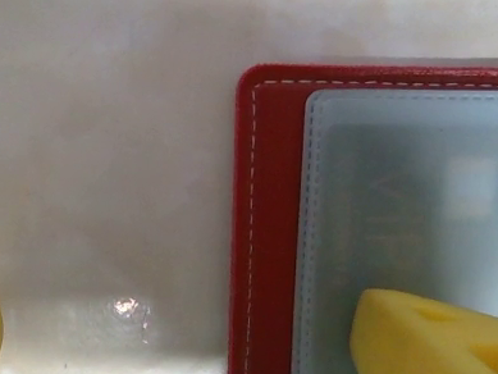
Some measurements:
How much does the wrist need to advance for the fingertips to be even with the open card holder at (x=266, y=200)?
1.2 centimetres

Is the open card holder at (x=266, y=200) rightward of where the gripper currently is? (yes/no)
yes

